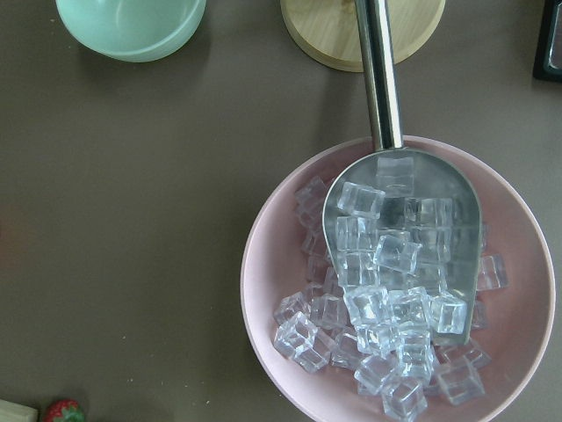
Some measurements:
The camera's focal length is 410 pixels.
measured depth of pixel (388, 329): 0.270 m
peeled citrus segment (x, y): can't see any peeled citrus segment
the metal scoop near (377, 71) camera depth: 0.245 m
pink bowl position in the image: (264, 255)
